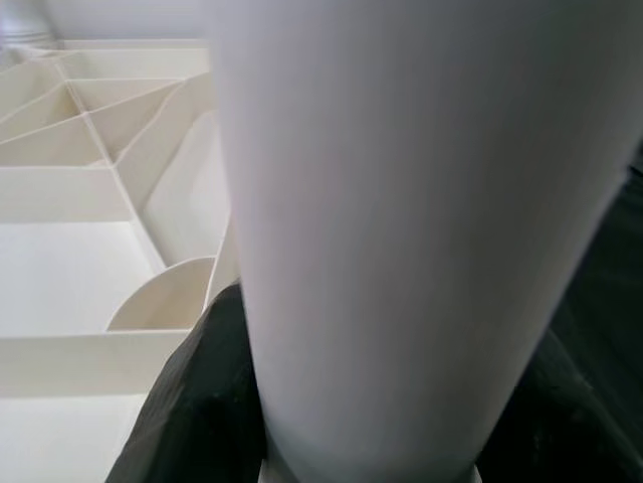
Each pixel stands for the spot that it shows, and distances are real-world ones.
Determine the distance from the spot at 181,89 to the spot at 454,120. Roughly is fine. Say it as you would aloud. fourteen inches
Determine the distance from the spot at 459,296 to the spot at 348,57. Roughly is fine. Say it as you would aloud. one inch
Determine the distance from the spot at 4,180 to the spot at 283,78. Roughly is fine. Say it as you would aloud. ten inches
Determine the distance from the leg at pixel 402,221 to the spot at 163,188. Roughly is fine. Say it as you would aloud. nine inches
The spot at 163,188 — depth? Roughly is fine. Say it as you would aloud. ten inches
